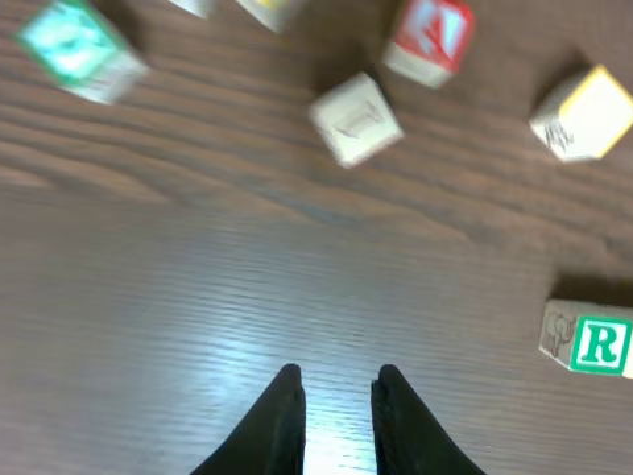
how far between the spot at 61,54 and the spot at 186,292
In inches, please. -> 5 in.
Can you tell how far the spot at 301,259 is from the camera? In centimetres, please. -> 23 cm.
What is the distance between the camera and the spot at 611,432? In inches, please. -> 10 in.
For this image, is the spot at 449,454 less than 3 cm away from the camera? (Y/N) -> N.
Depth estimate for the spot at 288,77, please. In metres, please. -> 0.22 m.
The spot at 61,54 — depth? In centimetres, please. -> 19 cm.
